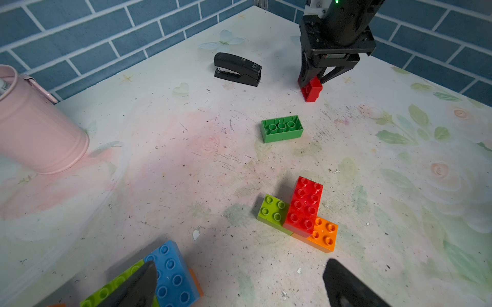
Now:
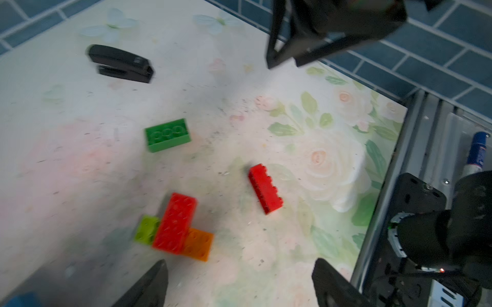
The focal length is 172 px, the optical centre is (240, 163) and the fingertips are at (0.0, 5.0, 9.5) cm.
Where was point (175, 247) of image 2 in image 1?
[310, 227]
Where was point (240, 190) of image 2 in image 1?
[353, 189]
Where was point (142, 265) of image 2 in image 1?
[260, 242]
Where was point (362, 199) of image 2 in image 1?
out of view
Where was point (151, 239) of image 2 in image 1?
[278, 217]
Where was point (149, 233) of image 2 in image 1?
[274, 212]
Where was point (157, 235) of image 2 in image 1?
[291, 213]
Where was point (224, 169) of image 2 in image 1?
[334, 167]
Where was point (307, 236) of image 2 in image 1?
[440, 251]
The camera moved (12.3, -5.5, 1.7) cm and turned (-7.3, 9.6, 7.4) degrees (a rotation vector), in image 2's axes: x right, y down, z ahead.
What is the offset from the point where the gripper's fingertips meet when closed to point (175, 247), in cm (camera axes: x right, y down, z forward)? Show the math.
Match in image 1: (310, 227)
Lens distortion: small
Corrected for the turn = (310, 227) rotated by (7.3, -9.6, -7.4) degrees = (282, 194)
Parallax in x = 282 − 175 = 107 px
Pixels from centre = 282 − 240 = 42 px
Depth = (focal length × move right − pixels from centre × move ahead) ÷ parallax = (172 × 12.3 − 42 × 1.7) ÷ 107 = (2115.6 − 71.4) ÷ 107 = 2044.2 ÷ 107 = 19.1 cm
Right of the camera ≈ -7.2 cm
Down from the camera ≈ 8.7 cm
Offset = (right, down, depth) − fingertips = (-7.2, 8.7, 19.1) − (0.0, 5.0, 9.5) = (-7.2, 3.7, 9.6) cm
Between the fingers? no
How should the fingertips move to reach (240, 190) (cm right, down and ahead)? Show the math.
Match in image 1: (353, 189)
Lens distortion: small
Corrected for the turn = (353, 189) rotated by (7.3, -9.6, -7.4) degrees = (316, 154)
Parallax in x = 316 − 240 = 76 px
Pixels from centre = 316 − 240 = 76 px
Depth = (focal length × move right − pixels from centre × move ahead) ÷ parallax = (172 × 12.3 − 76 × 1.7) ÷ 76 = (2115.6 − 129.2) ÷ 76 = 1986.4 ÷ 76 = 26.1 cm
Right of the camera ≈ -0.1 cm
Down from the camera ≈ 3.8 cm
Offset = (right, down, depth) − fingertips = (-0.1, 3.8, 26.1) − (0.0, 5.0, 9.5) = (-0.1, -1.2, 16.6) cm
Between the fingers? no
